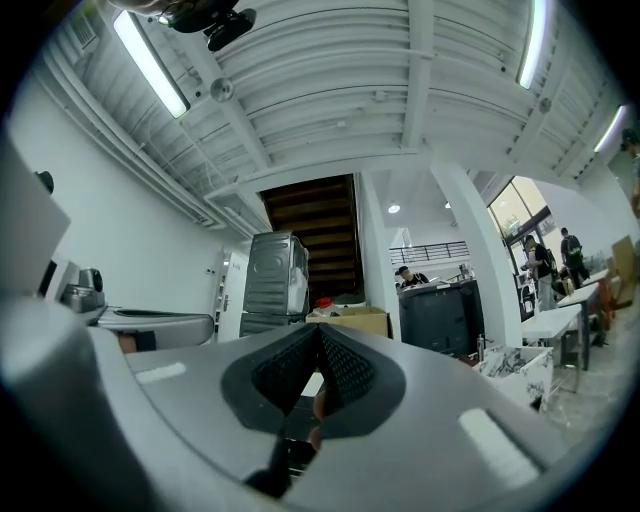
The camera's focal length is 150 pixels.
| foreground pick, point (303,132) vs point (334,186) | point (303,132) |
| depth to point (402,155) | 4 feet |
| distance from point (453,183) to point (334,186) | 4 feet |
| camera depth of point (260,262) | 5 feet |
| closest to lens, point (224,297) or point (448,229) | point (224,297) |
| point (453,183) distance from viewpoint | 4 feet |
